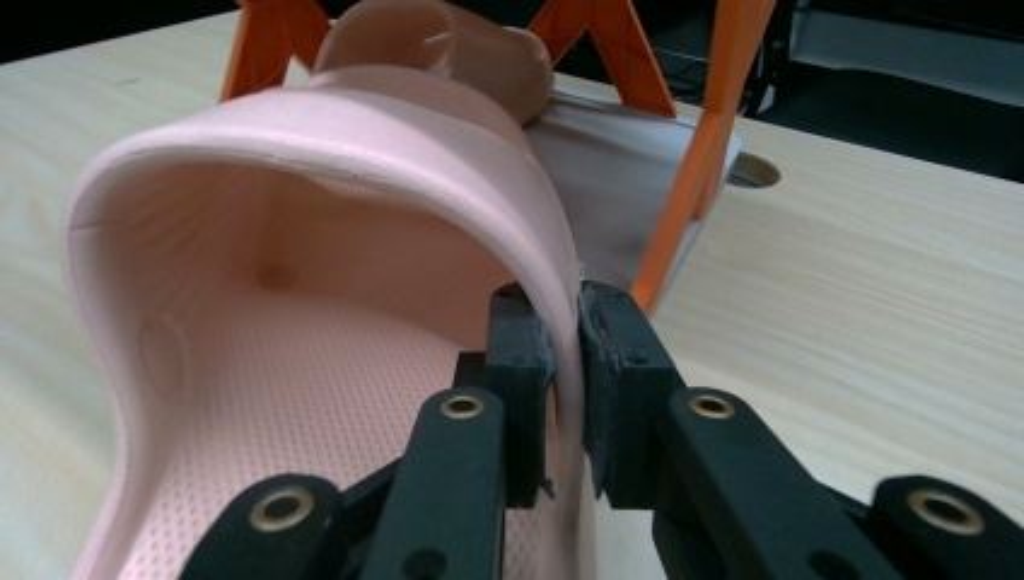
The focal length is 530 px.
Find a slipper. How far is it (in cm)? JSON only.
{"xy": [303, 228], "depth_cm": 15.4}
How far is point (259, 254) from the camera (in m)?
0.14
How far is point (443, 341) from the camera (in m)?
0.14
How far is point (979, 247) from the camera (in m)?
0.27
